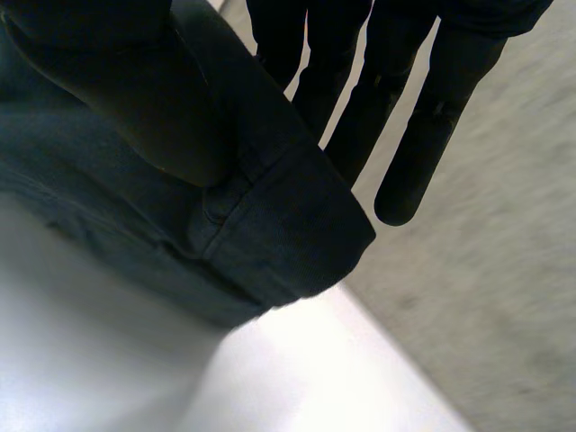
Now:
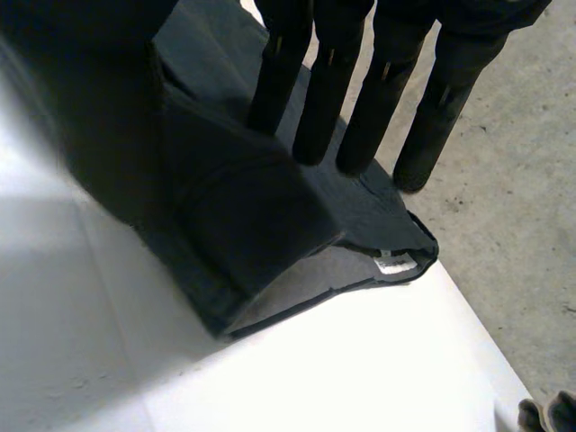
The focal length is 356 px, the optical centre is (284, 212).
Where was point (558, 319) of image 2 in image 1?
[517, 400]
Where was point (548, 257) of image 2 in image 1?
[493, 342]
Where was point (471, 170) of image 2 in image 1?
[410, 270]
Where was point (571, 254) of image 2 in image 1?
[511, 337]
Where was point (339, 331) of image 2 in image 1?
out of view
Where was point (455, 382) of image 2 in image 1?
out of view
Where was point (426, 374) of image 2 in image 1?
out of view
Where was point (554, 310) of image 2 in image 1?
[512, 392]
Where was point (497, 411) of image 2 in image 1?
out of view
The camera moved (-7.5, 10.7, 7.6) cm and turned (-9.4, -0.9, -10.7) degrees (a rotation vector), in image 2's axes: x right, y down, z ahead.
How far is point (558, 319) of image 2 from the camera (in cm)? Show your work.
Match in image 1: (517, 400)
Lens distortion: small
With the camera's turn undone = (517, 400) rotated by (9.4, 0.9, 10.7) degrees = (475, 369)
Shift in x = 475 − 558 = -83 px
Pixels from centre = 475 − 284 = 191 px
Depth = (focal length × move right − pixels from centre × move ahead) / shift = (356 × (-7.5) − 191 × 7.6) / (-83) = (-2670 − 1451.6) / (-83) = -4121.6 / (-83) = 49.7 cm
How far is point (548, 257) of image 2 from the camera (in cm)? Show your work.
Match in image 1: (493, 342)
Lens distortion: small
With the camera's turn undone = (493, 342) rotated by (9.4, 0.9, 10.7) degrees = (468, 315)
Shift in x = 468 − 548 = -80 px
Pixels from centre = 468 − 284 = 184 px
Depth = (focal length × move right − pixels from centre × move ahead) / shift = (356 × (-7.5) − 184 × 7.6) / (-80) = (-2670 − 1398.4) / (-80) = -4068.4 / (-80) = 50.9 cm
